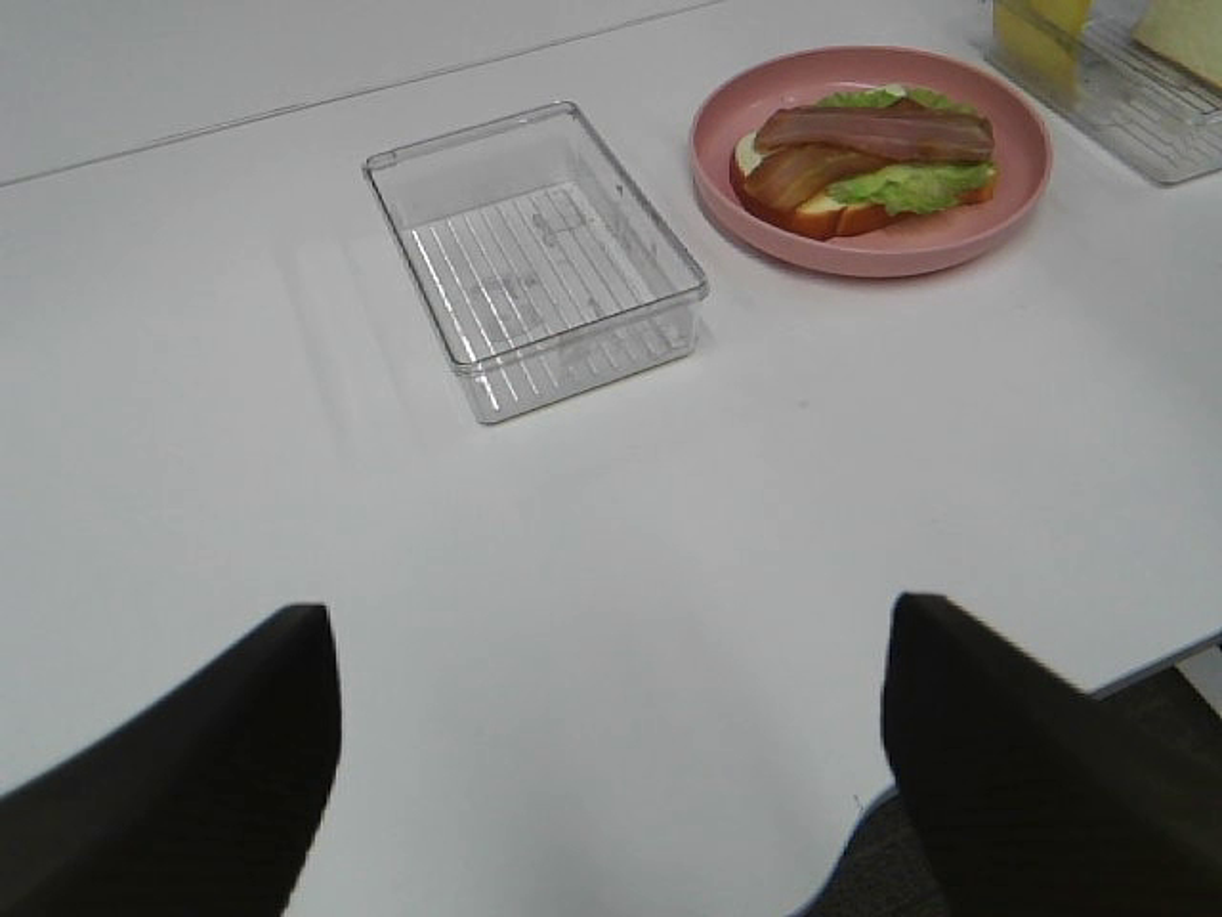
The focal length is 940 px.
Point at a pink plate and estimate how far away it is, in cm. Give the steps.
Position in the image: (923, 243)
Opposite edges: (692, 161), (1051, 161)
Span in pixels = 1051 - 692 = 359 px
Real span: about 20.4 cm
Distance from the camera = focal length * real span / span in pixels = 940 * 20.4 / 359 = 53.4 cm
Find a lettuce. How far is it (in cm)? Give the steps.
Position in the image: (905, 186)
Opposite edges: (829, 192), (986, 184)
Span in pixels = sqrt((986 - 829)^2 + (192 - 184)^2) = 157 px
Real span: about 8.9 cm
Distance from the camera = focal length * real span / span in pixels = 940 * 8.9 / 157 = 53.3 cm
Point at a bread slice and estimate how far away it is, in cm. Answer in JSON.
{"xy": [821, 218], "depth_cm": 53.3}
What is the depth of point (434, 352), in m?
0.508
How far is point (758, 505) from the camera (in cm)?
43.2
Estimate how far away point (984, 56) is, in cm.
67.2
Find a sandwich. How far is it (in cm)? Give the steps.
Position in the image: (850, 163)
Opposite edges: (736, 193), (990, 126)
Span in pixels = sqrt((990 - 736)^2 + (193 - 126)^2) = 263 px
Real span: about 15.2 cm
Distance from the camera = focal length * real span / span in pixels = 940 * 15.2 / 263 = 54.3 cm
